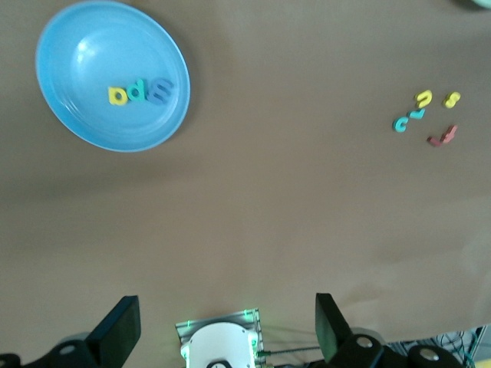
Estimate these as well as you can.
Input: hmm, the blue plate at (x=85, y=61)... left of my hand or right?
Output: left
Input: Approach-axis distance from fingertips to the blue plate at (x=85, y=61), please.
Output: ~0.263 metres
